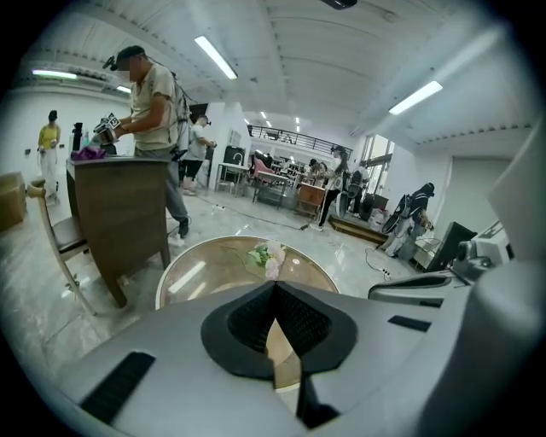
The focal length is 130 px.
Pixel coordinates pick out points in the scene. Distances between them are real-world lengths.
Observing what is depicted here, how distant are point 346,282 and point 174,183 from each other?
185.4 cm

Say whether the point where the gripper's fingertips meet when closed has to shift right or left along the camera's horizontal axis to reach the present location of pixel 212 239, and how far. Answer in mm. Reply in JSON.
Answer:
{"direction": "left", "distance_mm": 278}

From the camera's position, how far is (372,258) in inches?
69.58

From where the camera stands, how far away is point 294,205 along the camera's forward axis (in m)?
3.170

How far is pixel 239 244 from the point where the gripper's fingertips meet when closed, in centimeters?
50.9

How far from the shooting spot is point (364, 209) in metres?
3.502

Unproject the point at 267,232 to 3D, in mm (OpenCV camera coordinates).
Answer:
(-83, 201, 1725)

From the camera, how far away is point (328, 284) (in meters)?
0.464

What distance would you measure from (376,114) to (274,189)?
10.007 ft

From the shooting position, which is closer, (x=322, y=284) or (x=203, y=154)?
(x=322, y=284)

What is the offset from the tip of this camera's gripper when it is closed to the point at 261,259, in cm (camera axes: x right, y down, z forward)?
(-5.0, 9.5, 32.9)

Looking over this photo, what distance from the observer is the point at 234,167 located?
114.40 inches

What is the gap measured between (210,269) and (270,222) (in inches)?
64.40

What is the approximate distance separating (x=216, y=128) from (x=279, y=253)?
3.970 m

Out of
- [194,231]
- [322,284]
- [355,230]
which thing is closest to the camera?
[322,284]

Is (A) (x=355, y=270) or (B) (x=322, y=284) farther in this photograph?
(A) (x=355, y=270)

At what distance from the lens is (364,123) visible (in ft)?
7.721

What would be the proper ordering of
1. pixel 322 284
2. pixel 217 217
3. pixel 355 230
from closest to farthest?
pixel 322 284
pixel 217 217
pixel 355 230

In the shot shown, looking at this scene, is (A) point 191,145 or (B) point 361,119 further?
(B) point 361,119

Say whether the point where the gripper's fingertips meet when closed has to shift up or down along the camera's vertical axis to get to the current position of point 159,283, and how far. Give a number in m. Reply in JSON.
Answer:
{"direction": "down", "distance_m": 0.126}

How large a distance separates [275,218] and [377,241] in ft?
7.847

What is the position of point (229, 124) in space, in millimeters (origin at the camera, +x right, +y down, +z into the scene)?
(-1182, -2492, 2883)

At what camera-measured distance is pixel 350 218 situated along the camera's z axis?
316.2 centimetres

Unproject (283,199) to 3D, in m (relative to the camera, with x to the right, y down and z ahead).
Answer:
(0.254, -0.466, 3.207)

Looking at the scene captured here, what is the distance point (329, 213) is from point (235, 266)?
315.8 cm

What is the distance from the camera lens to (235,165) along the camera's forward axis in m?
2.880

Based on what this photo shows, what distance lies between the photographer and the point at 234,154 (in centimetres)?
305.2
